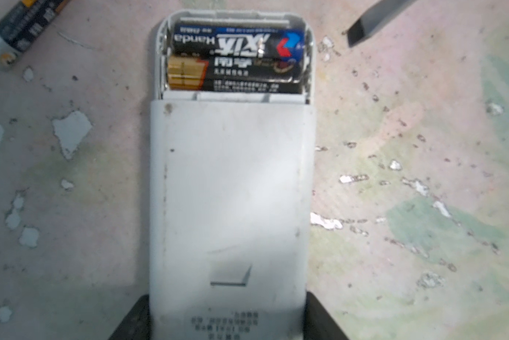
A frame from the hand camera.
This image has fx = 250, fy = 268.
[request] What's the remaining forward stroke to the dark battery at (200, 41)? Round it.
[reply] 1 inch
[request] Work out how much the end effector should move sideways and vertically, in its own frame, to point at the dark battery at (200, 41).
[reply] left: 0.7 cm, up: 8.4 cm
